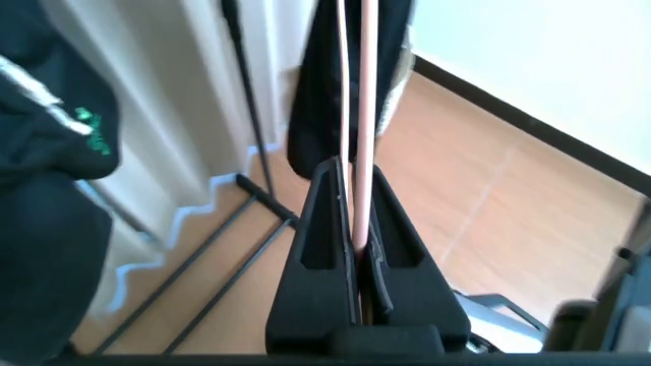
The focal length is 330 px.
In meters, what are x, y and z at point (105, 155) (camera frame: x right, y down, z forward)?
(-0.409, -0.052, 0.625)

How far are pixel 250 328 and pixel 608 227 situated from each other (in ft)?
4.467

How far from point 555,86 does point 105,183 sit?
60.58 inches

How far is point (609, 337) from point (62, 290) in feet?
1.887

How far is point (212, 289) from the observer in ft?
3.578

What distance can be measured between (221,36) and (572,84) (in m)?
1.250

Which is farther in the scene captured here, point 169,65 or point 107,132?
point 169,65

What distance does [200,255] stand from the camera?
1147 mm

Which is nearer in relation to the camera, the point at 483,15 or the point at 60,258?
the point at 60,258

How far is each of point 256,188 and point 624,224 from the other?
1.409 metres

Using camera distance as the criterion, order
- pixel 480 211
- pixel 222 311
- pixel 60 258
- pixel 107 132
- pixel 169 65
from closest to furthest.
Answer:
pixel 60 258 → pixel 107 132 → pixel 169 65 → pixel 222 311 → pixel 480 211

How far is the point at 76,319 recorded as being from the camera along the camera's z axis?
446 millimetres

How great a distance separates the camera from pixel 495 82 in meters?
1.428

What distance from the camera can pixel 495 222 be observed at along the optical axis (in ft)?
4.087

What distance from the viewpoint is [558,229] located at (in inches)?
48.83

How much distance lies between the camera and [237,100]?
3.703 ft

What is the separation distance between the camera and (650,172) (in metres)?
1.250

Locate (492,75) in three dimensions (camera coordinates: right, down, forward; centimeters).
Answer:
(73.1, -45.7, 141.4)

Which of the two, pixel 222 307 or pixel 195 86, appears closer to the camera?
pixel 195 86

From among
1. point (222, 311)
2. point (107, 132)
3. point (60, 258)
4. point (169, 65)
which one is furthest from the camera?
point (222, 311)

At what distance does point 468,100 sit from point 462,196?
535 mm

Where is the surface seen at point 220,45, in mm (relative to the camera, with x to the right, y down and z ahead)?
(-285, -386, 932)

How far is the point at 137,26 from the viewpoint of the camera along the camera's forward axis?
710 millimetres
